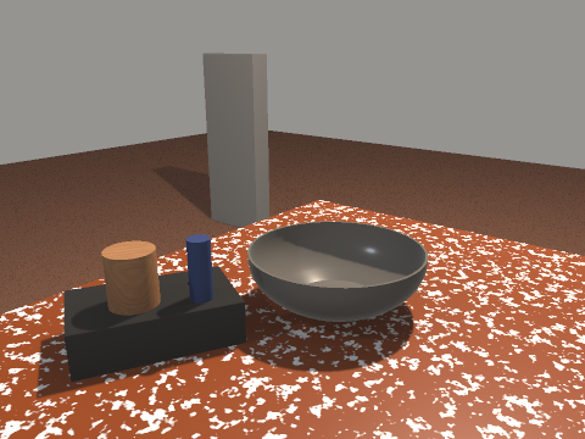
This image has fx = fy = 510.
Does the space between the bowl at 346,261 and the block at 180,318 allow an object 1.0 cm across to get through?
Yep.
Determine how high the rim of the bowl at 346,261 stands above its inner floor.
4.3 cm.
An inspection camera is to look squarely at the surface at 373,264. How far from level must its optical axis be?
48 degrees.
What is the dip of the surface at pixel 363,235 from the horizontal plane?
78 degrees.
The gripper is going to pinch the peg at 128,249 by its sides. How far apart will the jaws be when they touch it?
3.4 cm.
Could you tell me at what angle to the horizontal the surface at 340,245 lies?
59 degrees.
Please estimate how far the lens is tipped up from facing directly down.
72 degrees.
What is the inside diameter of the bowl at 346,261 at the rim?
13.7 cm.
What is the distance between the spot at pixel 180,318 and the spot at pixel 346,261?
17.6 cm.
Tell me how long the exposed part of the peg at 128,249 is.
3.9 cm.
